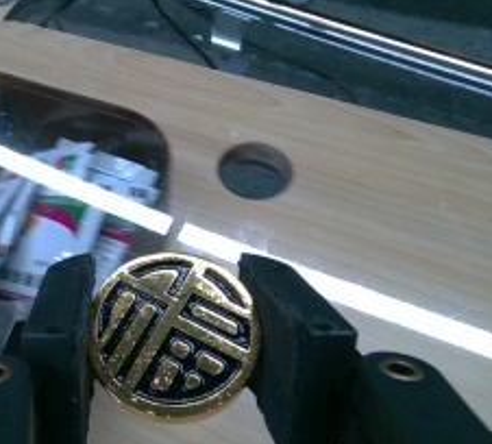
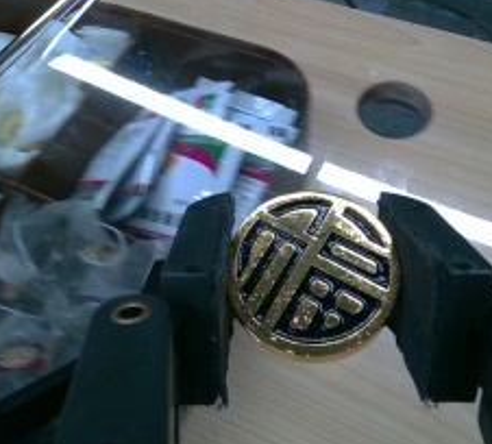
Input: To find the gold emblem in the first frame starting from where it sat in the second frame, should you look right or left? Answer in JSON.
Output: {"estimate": "left"}
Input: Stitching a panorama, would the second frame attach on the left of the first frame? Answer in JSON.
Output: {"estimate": "yes"}
